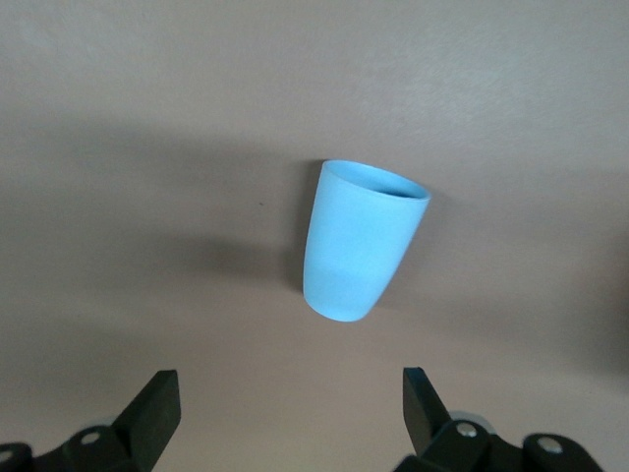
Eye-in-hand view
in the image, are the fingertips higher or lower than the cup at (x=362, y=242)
lower
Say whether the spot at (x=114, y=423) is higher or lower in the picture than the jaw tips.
lower
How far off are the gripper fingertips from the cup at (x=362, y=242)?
105 mm
